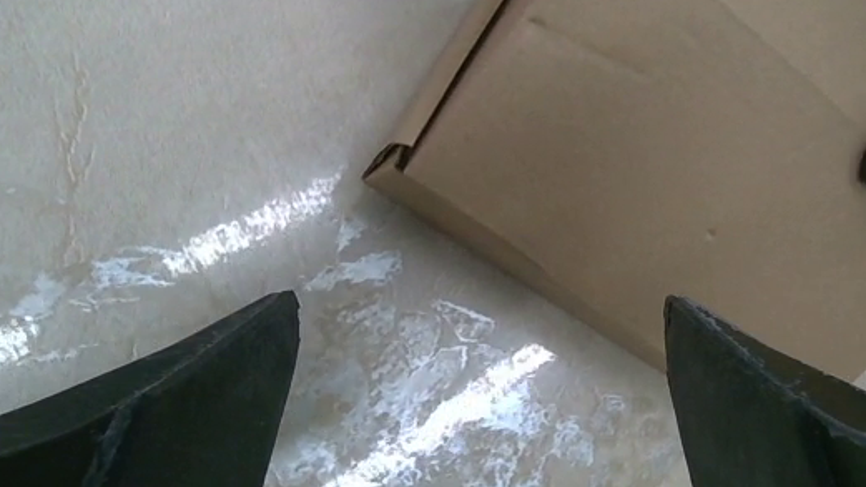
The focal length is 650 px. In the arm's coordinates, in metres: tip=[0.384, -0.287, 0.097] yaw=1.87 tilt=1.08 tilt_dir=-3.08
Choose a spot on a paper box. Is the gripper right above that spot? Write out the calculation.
Paper box: at (645, 115)
Going straight down, the gripper lands at: (388, 315)
Offset right in the picture ≈ 0.053 m
Offset up in the picture ≈ 0.055 m
Picture right, in the arm's axes = (cos(yaw), sin(yaw)) = (cos(1.87), sin(1.87)) = (-0.295, 0.956)
Picture up, in the arm's axes = (-sin(yaw), cos(yaw)) = (-0.956, -0.295)
Move = offset right × picture right + offset up × picture up = 0.053 × (-0.295, 0.956) + 0.055 × (-0.956, -0.295) = (-0.068, 0.034) m
Goal = tip + move = (0.384, -0.287) + (-0.068, 0.034) = (0.316, -0.253) m
Distance to move = √((-0.068)² + 0.034²) = 0.076 m
Lined up (within 0.02 m)? 0.076 ≥ 0.02, so no
